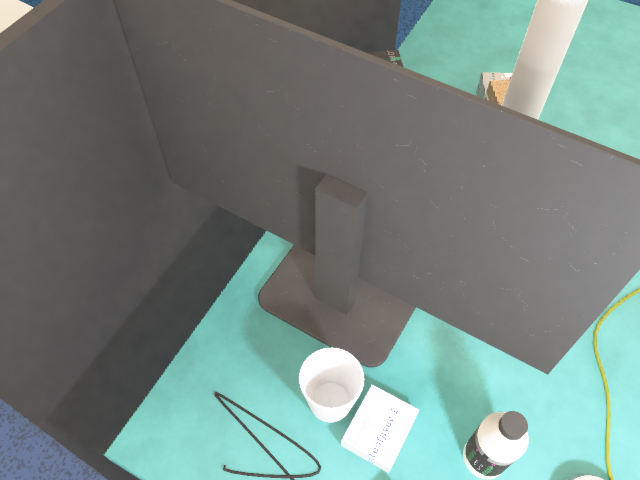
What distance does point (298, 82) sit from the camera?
0.614 meters

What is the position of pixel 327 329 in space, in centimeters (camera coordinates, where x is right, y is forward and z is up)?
(1.1, 89.0, -13.3)

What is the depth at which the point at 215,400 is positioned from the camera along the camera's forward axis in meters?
0.840

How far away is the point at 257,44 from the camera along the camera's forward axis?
23.82 inches

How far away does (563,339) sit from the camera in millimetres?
698

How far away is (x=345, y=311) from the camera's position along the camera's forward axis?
895 mm

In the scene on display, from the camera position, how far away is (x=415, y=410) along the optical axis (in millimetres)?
804

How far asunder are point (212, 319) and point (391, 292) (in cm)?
27.8

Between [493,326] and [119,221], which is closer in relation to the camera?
[493,326]

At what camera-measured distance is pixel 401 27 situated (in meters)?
2.351

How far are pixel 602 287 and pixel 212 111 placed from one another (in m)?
0.484

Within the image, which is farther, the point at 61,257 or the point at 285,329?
the point at 285,329

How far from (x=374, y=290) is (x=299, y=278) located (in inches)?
4.66

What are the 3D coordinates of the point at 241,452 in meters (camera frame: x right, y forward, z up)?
(-0.105, 0.801, -0.284)

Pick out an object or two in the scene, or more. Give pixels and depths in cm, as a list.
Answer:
- box (379, 428): 79.0 cm
- monitor (390, 185): 65.9 cm

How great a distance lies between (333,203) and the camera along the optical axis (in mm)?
696

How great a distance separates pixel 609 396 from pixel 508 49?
748 mm

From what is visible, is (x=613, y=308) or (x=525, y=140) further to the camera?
(x=613, y=308)
